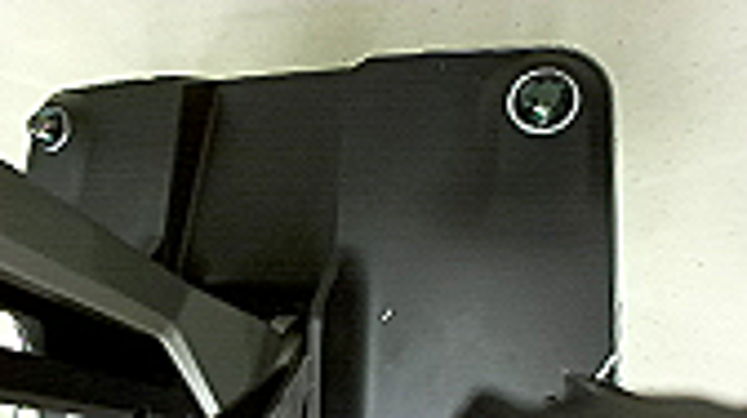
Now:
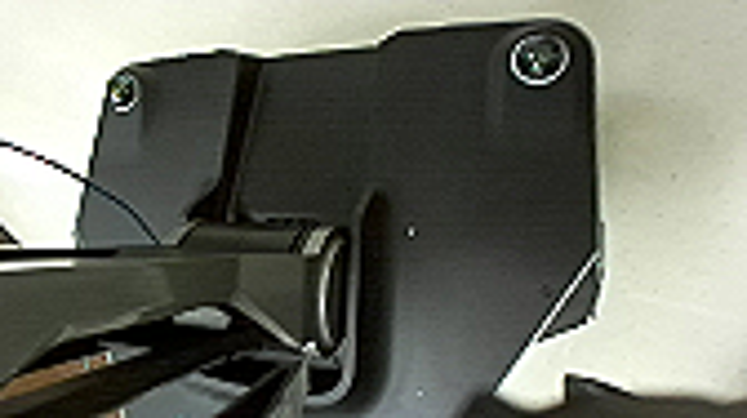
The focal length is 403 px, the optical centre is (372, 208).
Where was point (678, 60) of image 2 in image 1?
[703, 70]
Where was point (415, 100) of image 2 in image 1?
[390, 149]
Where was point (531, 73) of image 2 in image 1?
[533, 118]
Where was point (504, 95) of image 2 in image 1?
[499, 146]
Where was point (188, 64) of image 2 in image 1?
[125, 92]
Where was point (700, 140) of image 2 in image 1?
[726, 165]
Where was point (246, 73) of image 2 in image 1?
[194, 103]
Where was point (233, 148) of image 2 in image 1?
[179, 198]
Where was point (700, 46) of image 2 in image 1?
[729, 54]
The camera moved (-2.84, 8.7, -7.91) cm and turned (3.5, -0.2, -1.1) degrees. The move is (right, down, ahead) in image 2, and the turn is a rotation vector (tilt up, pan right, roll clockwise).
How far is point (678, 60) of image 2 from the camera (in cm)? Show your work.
Match in image 1: (703, 70)
Lens distortion: small
Without the rotation = (703, 70) rotated by (-3.5, 0.2, 1.1) degrees = (702, 103)
Shift in y = 103 - 60 = 43 px
Pixels from centre = 103 - 208 = -105 px
Depth = (focal length * move down - pixels from centre * move ahead) / shift = (403 * 8.7 - (-105) * (-7.91)) / 43 = (3506.1 - 830.55) / 43 = 2675.55 / 43 = 62.2 cm
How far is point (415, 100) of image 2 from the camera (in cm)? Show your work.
Match in image 1: (390, 149)
Lens distortion: small
Without the rotation = (390, 149) rotated by (-3.5, 0.2, 1.1) degrees = (392, 174)
Shift in y = 174 - 100 = 74 px
Pixels from centre = 174 - 208 = -34 px
Depth = (focal length * move down - pixels from centre * move ahead) / shift = (403 * 8.7 - (-34) * (-7.91)) / 74 = (3506.1 - 268.94) / 74 = 3237.16 / 74 = 43.7 cm
